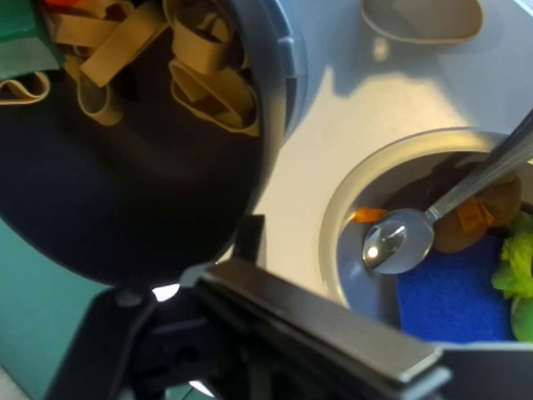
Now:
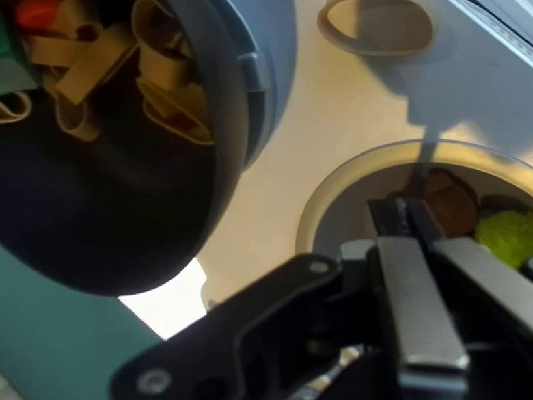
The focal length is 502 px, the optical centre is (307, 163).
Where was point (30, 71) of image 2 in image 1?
[53, 51]
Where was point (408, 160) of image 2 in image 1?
[443, 149]
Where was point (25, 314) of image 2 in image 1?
[19, 296]
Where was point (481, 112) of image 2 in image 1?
[526, 105]
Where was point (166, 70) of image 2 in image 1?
[203, 52]
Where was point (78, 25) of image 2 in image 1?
[108, 3]
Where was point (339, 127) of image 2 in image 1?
[374, 117]
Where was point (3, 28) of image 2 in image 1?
[28, 4]
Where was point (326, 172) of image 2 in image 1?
[357, 163]
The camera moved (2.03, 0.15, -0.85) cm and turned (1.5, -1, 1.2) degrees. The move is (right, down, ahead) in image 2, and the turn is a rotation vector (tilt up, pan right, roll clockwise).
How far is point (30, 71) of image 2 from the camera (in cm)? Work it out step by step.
In image 1: (53, 51)
Lens distortion: small
Corrected for the turn = (53, 51) rotated by (-1.5, 1, -1.2) degrees = (63, 71)
Shift in x = 63 − 30 = 33 px
Pixels from centre = 63 − 307 = -244 px
Depth = (focal length × move right − pixels from centre × move ahead) ÷ shift = (502 × 2.03 − (-244) × (-0.85)) ÷ 33 = (1019.06 − 207.4) ÷ 33 = 811.66 ÷ 33 = 24.6 cm
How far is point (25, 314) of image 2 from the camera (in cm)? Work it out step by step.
In image 1: (19, 296)
Lens distortion: small
Corrected for the turn = (19, 296) rotated by (-1.5, 1, -1.2) degrees = (31, 315)
Shift in x = 31 − 25 = 6 px, too small to triangulate
Estimated depth ≈ 123.3 cm
